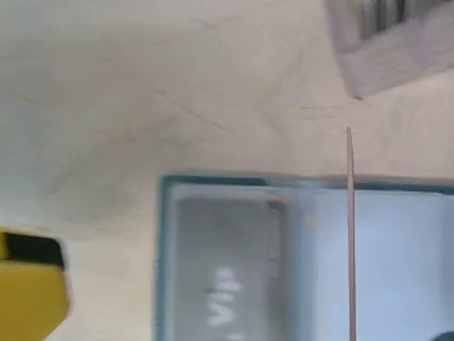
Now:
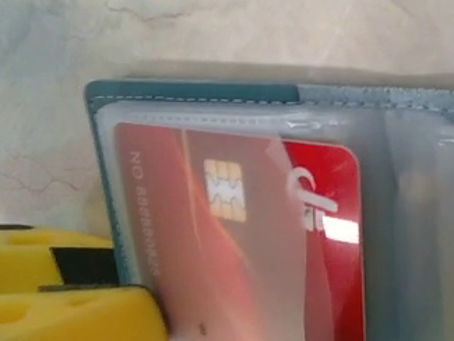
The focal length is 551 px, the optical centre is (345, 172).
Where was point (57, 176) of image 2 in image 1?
[101, 229]
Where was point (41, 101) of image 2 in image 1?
[102, 187]
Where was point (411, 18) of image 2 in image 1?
[287, 145]
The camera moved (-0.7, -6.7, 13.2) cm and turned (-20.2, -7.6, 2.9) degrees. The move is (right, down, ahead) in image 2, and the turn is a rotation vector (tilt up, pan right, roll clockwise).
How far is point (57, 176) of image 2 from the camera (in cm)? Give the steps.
Match in image 1: (101, 229)
Lens distortion: small
Corrected for the turn = (101, 229) rotated by (20.2, 7.6, -2.9) degrees = (178, 44)
Disparity in y = 44 - 176 = -132 px
Pixels from centre = 44 - 172 = -128 px
Depth = (focal length × move down - pixels from centre × move ahead) / disparity = (551 × (-6.7) - (-128) × 13.2) / (-132) = (-3691.7 - (-1689.6)) / (-132) = -2002.1 / (-132) = 15.2 cm
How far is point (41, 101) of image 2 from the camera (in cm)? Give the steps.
Match in image 1: (102, 187)
Lens distortion: small
Corrected for the turn = (102, 187) rotated by (20.2, 7.6, -2.9) degrees = (172, 1)
Disparity in x = 172 - 41 = 131 px
Pixels from centre = 172 - 345 = -173 px
Depth = (focal length × move right - pixels from centre × move ahead) / disparity = (551 × (-0.7) - (-173) × 13.2) / 131 = (-385.7 - (-2283.6)) / 131 = 1897.9 / 131 = 14.5 cm
